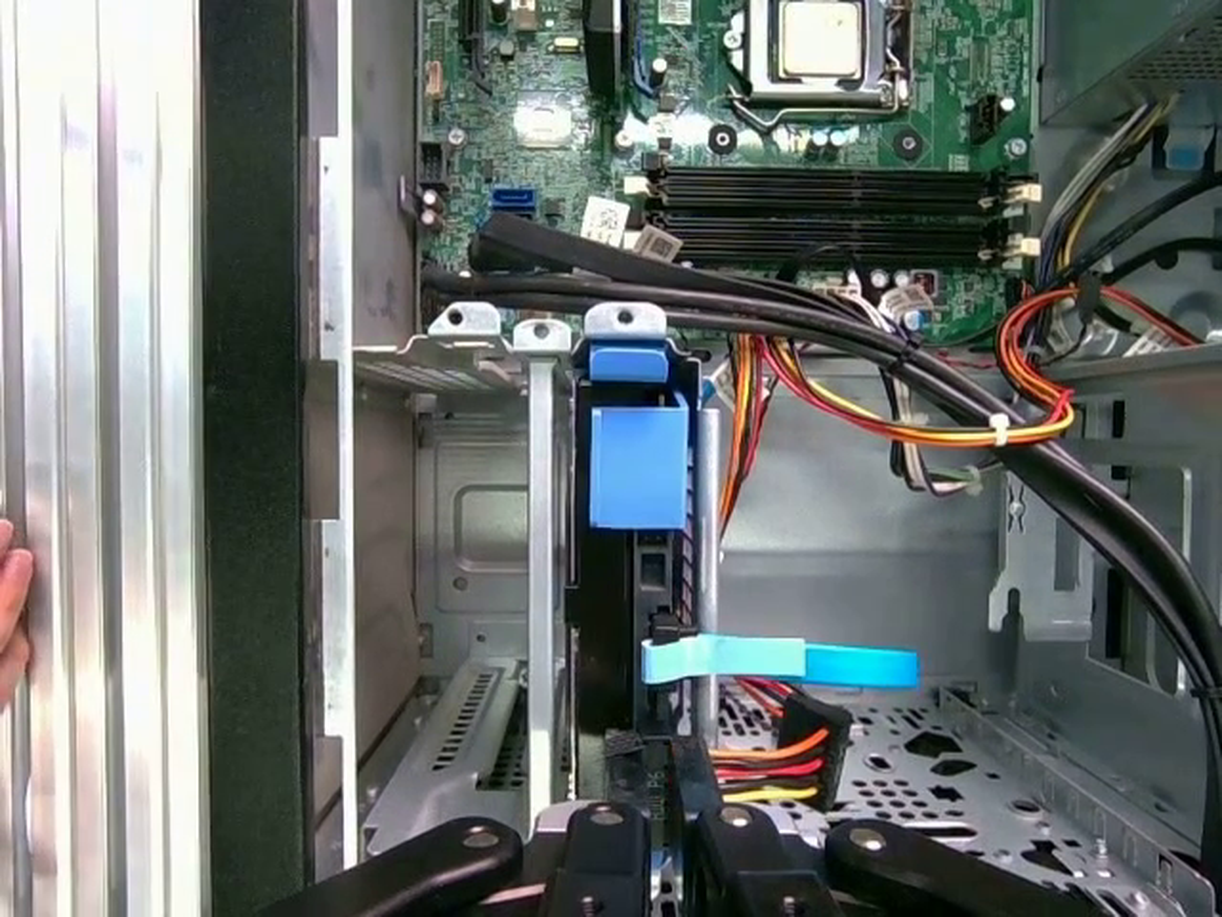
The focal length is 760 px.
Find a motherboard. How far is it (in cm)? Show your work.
Pixel: (579, 115)
Edge pixels: (421, 170), (1026, 170)
Apparent span = 1026 - 421 = 605 px
Physical span ≈ 24.0 cm
Distance = focal length × physical span / apparent span = 760 × 24.0 / 605 = 30.1 cm
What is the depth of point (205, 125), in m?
0.14
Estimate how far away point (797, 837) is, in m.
0.10
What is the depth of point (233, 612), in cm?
14.5
